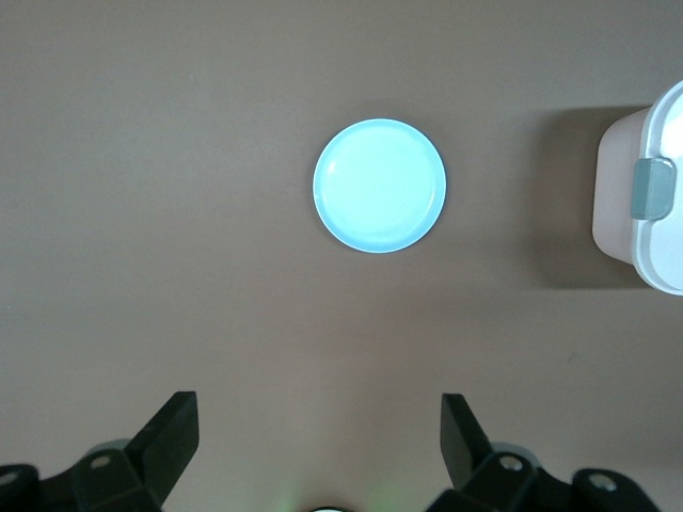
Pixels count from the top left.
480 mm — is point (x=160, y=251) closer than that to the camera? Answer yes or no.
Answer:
No
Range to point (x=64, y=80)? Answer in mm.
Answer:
587 mm
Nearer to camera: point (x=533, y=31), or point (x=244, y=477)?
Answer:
Point (x=533, y=31)
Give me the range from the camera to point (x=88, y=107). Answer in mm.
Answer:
593 mm
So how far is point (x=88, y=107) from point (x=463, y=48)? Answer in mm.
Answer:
540 mm
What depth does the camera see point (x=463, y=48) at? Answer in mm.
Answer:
564 mm
